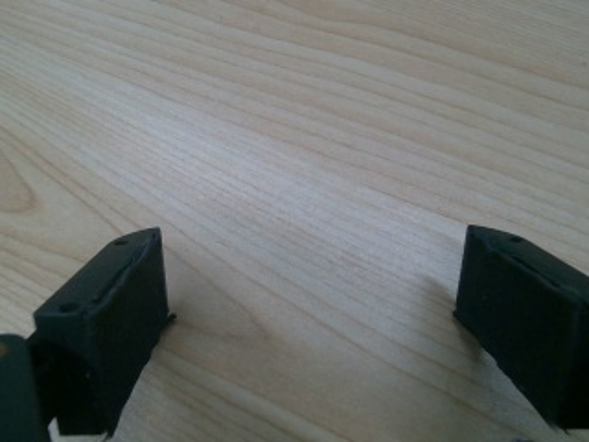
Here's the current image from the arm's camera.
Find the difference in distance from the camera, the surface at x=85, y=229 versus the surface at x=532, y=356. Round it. About 0.04 m.
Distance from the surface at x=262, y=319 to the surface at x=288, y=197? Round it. About 0.04 m.
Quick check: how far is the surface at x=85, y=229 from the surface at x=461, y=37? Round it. About 0.16 m.
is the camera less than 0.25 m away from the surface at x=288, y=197 Yes.
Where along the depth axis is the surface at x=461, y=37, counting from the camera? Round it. About 0.16 m.
